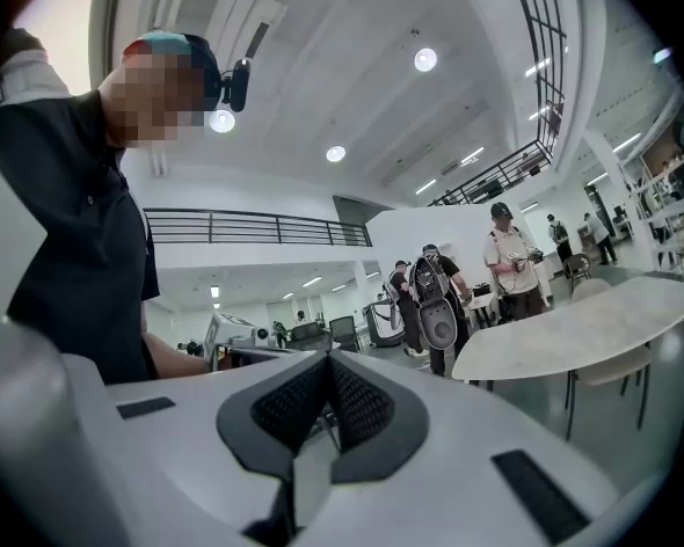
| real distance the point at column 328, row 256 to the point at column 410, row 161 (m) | 5.42 |
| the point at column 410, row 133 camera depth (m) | 4.89 |
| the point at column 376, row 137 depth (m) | 4.89 |
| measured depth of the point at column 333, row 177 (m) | 5.86 |
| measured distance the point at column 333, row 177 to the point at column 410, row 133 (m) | 3.21 |
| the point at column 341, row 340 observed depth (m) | 3.10 |
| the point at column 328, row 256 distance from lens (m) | 4.61 |
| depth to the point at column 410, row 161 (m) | 6.16 |
